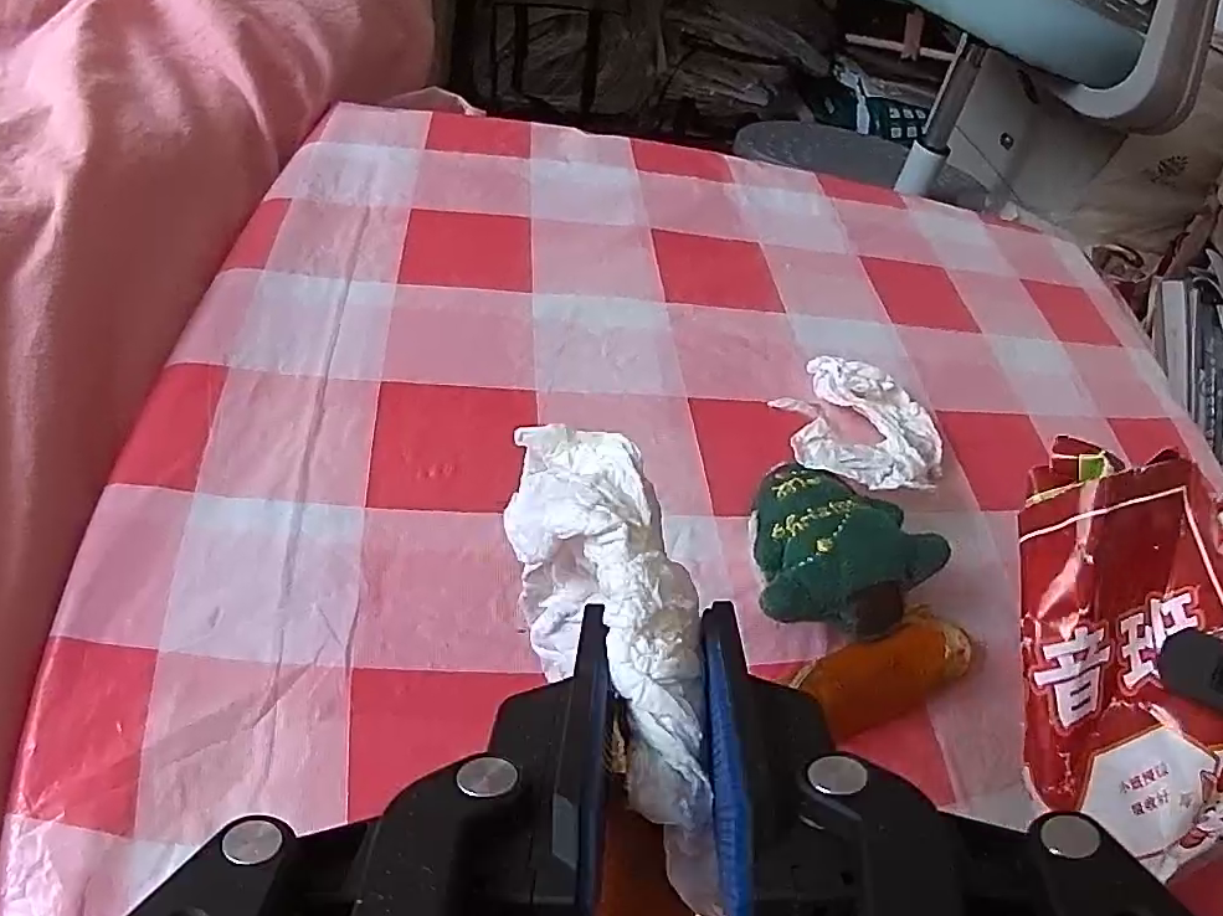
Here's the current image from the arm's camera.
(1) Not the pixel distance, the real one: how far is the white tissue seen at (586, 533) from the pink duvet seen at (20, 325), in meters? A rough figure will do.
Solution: 0.22m
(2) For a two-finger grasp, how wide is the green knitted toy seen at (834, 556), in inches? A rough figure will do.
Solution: 2in or so.
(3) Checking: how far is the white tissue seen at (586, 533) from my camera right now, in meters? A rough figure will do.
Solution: It's 0.13m away.
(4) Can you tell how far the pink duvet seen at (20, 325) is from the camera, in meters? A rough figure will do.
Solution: 0.19m from the camera.
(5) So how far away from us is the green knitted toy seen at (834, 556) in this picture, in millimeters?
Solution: That's 213mm.
